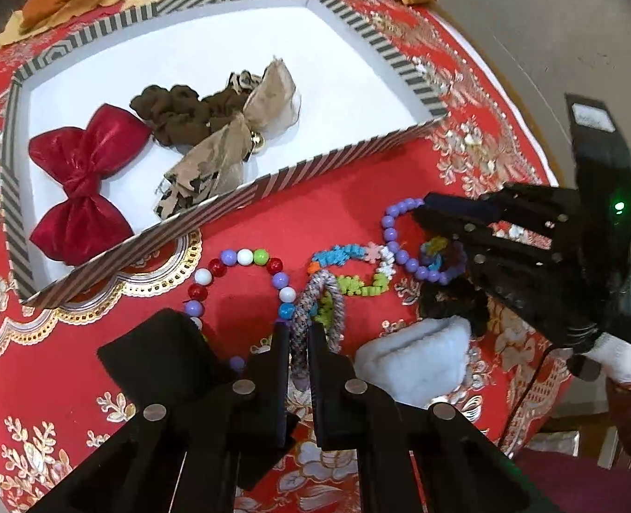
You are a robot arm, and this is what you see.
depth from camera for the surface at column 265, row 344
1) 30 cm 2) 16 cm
2)
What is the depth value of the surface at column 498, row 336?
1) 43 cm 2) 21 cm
2)
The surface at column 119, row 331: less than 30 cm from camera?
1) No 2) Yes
2)
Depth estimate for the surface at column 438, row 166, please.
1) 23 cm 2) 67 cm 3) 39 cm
1)
